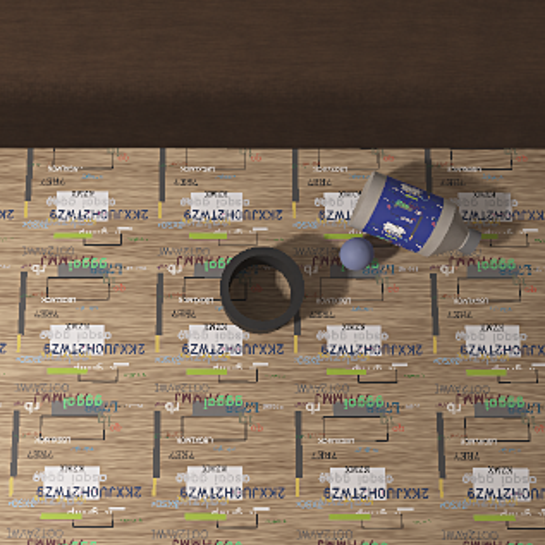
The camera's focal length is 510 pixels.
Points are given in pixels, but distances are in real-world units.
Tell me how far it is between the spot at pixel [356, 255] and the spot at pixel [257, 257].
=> 12 centimetres.
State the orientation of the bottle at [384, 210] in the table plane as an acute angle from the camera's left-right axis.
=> 22°.
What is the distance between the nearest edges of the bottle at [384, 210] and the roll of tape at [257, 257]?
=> 8 centimetres.
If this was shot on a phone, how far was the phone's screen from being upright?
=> 77°.
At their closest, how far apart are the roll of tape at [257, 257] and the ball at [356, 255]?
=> 6 centimetres.
